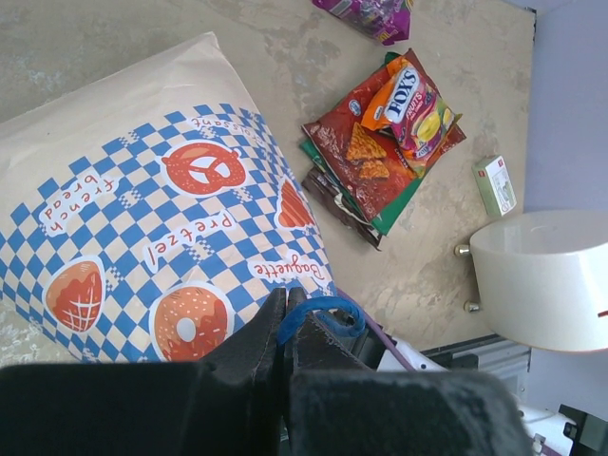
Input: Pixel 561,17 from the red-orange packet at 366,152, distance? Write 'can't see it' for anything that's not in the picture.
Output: approximately 63.7 cm
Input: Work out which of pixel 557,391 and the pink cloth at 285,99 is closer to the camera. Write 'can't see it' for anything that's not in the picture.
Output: can't see it
